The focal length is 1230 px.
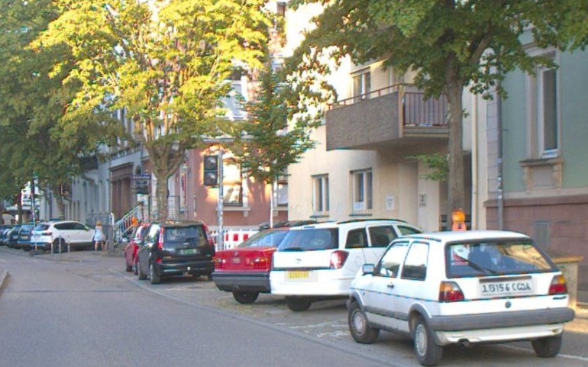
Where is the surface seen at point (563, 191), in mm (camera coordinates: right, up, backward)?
(5460, -155, -25645)

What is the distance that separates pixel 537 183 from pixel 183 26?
624 inches

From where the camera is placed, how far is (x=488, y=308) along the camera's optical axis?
1362 centimetres

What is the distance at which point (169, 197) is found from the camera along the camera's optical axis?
5342 cm

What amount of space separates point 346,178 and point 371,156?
2164 mm

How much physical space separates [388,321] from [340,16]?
856 cm

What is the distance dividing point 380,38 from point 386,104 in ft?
33.9

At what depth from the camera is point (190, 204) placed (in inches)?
2144

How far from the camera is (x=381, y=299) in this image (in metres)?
15.5

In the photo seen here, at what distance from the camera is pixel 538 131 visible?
26.9 metres

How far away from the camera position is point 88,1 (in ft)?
138

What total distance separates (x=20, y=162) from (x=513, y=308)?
5481cm

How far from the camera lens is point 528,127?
88.6ft

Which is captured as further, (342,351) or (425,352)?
(342,351)

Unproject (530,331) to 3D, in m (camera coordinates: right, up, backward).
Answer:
(2.59, -1.56, -13.80)

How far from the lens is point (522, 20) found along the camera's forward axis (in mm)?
22619

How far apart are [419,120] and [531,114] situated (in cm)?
360

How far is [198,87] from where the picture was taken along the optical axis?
133 feet

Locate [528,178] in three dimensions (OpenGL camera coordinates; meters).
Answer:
(4.99, 0.09, -26.80)
